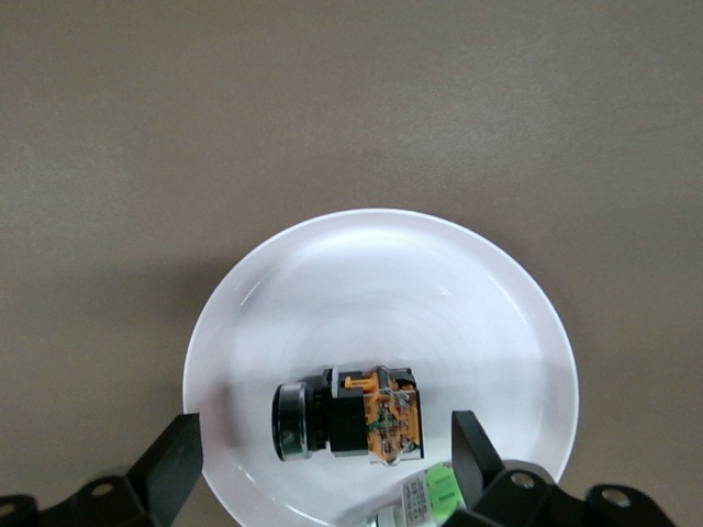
**Question:** If the fingers spread to 66 millimetres, is the component narrow enough for them? (yes/no)
**Answer:** Yes

**Question:** Take the component as the reference point: in the frame, is the plate at (365, 288) up or down from it?
**Answer:** Up

